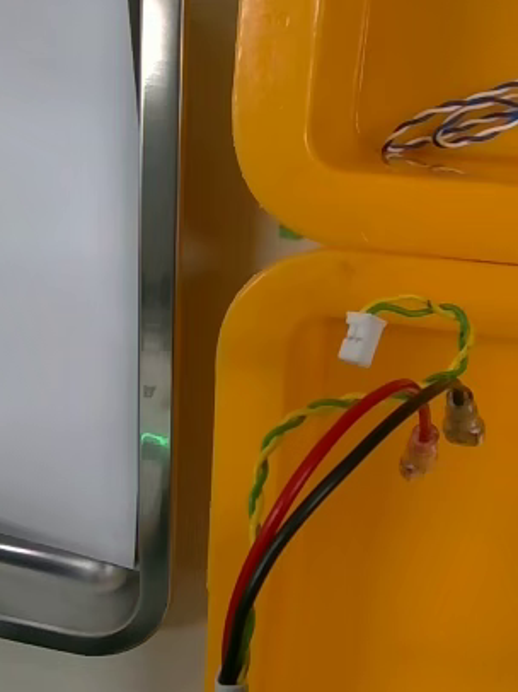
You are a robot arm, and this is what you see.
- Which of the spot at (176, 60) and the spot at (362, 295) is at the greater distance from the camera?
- the spot at (176, 60)
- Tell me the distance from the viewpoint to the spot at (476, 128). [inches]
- approx. 7.5 in
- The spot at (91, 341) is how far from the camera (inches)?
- approx. 9.2 in
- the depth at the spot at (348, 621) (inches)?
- approx. 9.7 in
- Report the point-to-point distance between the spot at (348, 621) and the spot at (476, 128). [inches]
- approx. 6.8 in
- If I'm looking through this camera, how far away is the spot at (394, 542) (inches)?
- approx. 9.2 in
